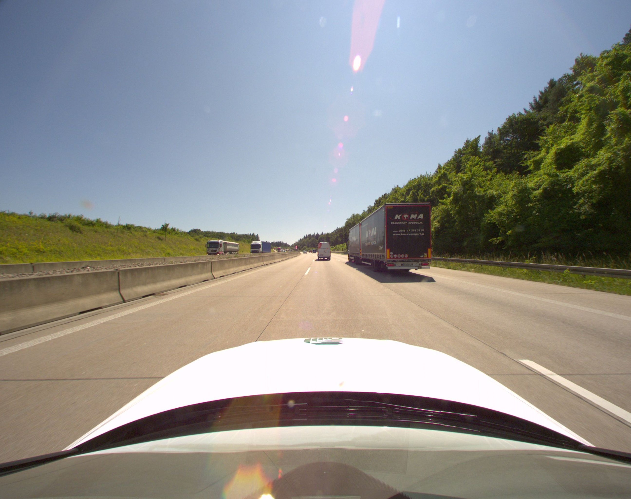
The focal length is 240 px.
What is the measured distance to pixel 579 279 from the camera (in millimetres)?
9376

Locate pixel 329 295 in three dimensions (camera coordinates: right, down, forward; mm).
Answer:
(322, 1596, 8060)

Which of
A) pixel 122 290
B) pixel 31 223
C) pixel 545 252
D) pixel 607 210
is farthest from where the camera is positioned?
pixel 31 223

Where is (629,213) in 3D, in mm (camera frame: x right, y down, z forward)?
(14022, -1530, 10691)

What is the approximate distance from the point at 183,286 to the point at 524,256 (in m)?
21.0

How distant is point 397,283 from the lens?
1105 centimetres

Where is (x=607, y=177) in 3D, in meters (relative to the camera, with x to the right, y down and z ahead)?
(13.69, -3.32, 11.22)

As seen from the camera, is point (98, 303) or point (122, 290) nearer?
point (98, 303)

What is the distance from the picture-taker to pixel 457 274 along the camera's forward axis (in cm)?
1389

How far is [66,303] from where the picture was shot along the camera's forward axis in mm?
5661

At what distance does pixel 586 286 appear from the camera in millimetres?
8741

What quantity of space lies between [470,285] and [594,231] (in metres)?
8.77

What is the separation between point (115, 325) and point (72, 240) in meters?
37.7

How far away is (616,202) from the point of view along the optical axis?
11019mm

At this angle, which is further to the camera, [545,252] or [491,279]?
[545,252]

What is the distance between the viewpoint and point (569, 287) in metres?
9.01

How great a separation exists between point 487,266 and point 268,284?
13.6m

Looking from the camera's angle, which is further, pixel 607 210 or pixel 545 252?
pixel 545 252

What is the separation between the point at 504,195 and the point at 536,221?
3964 millimetres

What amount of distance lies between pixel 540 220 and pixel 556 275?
5151 millimetres

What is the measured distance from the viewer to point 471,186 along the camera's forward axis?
75.4 ft

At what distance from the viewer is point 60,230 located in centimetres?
3125

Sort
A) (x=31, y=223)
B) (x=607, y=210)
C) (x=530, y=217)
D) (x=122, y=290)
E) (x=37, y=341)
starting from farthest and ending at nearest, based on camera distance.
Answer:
(x=31, y=223) > (x=530, y=217) > (x=607, y=210) > (x=122, y=290) > (x=37, y=341)
